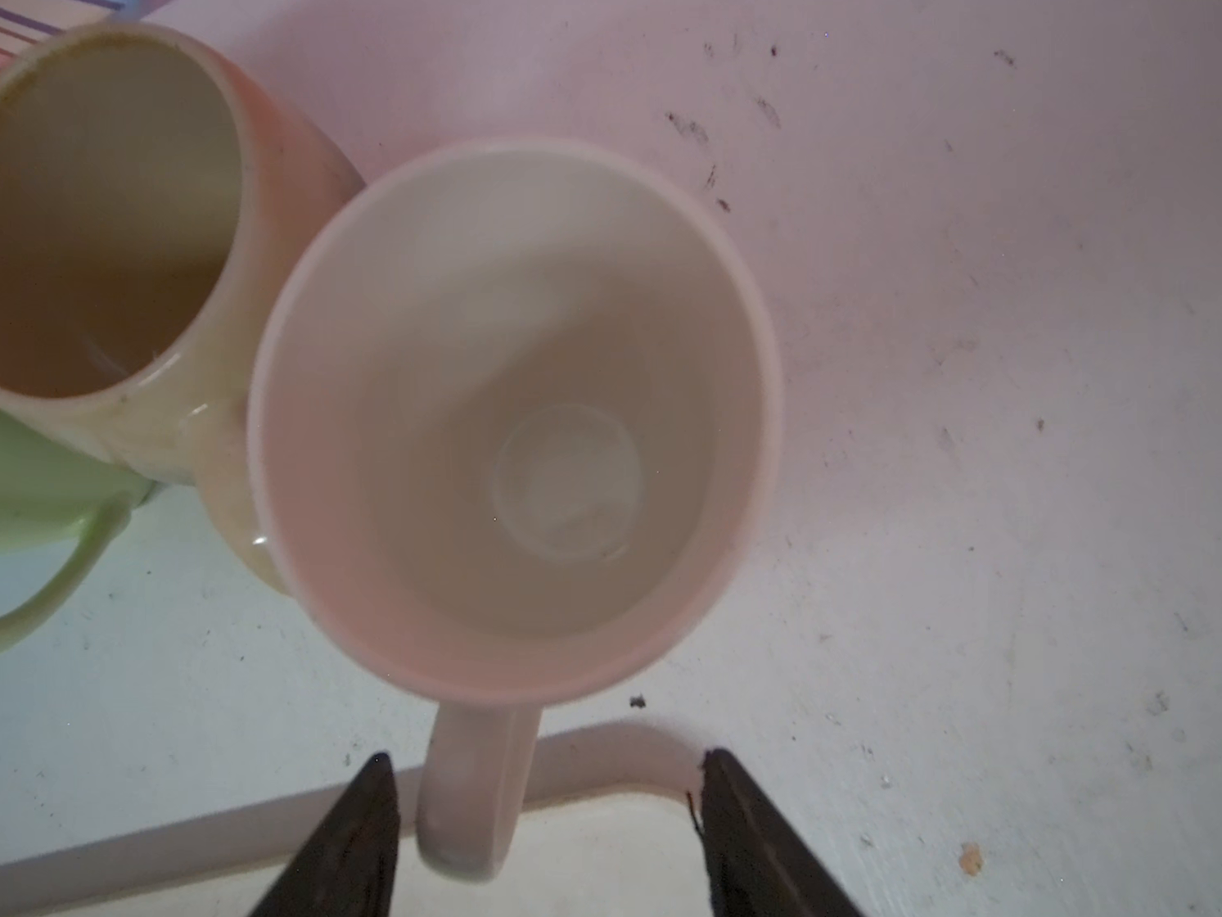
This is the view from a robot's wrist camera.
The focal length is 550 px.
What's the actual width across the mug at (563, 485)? ~8.0 centimeters
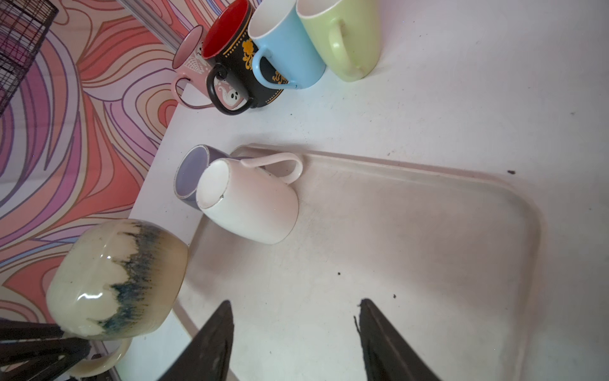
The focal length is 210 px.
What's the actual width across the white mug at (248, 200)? ~8.2 centimeters
